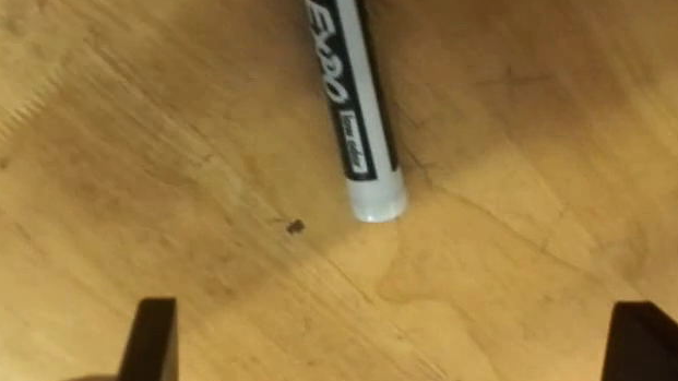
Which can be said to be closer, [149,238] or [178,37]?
[178,37]

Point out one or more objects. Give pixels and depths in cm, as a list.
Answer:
- marker pen (344, 62): 23.4 cm

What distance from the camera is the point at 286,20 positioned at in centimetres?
24.4

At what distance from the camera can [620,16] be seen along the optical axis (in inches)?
10.00

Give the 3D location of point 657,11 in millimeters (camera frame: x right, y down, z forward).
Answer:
(94, -53, 254)

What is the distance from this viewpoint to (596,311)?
1.020 ft

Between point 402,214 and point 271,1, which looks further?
point 402,214

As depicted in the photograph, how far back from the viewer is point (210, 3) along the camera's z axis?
0.239 metres

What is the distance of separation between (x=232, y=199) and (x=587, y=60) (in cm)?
12.2

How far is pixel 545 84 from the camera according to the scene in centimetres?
26.3

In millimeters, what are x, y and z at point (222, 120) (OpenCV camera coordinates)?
(-38, -23, 258)

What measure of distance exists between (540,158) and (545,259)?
4.1 centimetres

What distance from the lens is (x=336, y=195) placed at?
0.905 feet

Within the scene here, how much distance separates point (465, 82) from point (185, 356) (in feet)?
0.484

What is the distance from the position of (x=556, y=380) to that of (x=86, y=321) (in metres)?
0.185

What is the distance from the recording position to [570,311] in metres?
0.310

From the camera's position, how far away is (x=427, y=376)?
32.0cm
